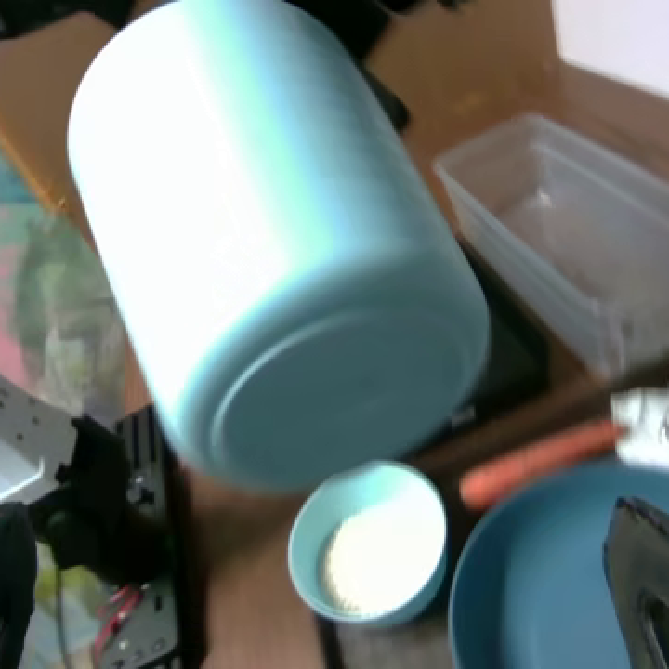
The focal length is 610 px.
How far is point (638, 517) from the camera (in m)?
0.090
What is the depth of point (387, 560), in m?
0.450
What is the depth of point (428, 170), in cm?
87.7
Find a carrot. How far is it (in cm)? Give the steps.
Pixel: (586, 439)
Edge pixels: (461, 496), (616, 424)
Size in pixels = √((616 - 461)² + (496 - 424)²) = 171 px
True size ≈ 13.2 cm
Depth = focal length × true size / size in pixels = 610 × 13.2 / 171 = 47.1 cm
